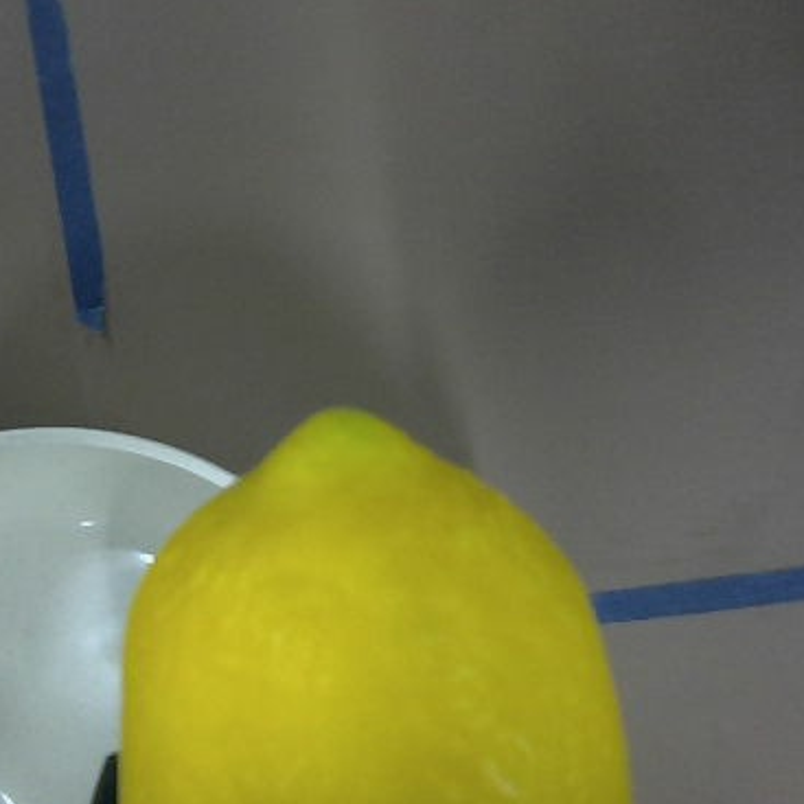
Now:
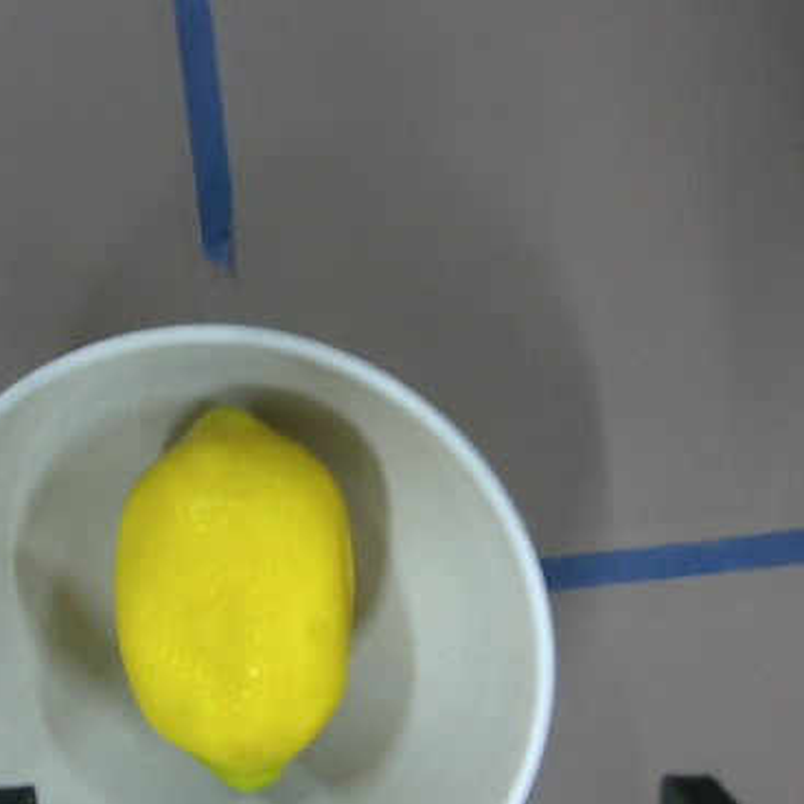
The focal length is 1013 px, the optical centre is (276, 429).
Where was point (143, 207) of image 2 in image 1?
[15, 272]
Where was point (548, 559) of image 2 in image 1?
hidden
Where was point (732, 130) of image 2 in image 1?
[597, 196]
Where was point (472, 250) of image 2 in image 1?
[342, 315]
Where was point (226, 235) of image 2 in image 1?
[99, 301]
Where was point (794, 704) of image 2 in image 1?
[663, 752]
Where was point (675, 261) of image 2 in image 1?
[543, 325]
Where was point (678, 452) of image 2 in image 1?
[547, 511]
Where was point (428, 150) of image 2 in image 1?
[297, 216]
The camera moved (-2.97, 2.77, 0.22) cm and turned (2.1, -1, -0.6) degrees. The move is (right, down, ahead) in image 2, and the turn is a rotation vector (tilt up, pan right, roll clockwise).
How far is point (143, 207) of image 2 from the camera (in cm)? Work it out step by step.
In image 1: (15, 272)
Lens distortion: small
Without the rotation = (15, 272) rotated by (-2.1, 1, 0.6) degrees = (36, 308)
Shift in x = 36 - 143 = -107 px
Pixels from centre = 36 - 276 = -240 px
Depth = (focal length · move right - pixels from centre · move ahead) / shift = (1013 · (-2.97) - (-240) · 0.22) / (-107) = (-3008.61 - (-52.8)) / (-107) = -2955.81 / (-107) = 27.6 cm
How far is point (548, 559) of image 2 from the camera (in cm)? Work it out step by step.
In image 1: hidden, so can't triangulate
Depth by eye ≈ 28.3 cm
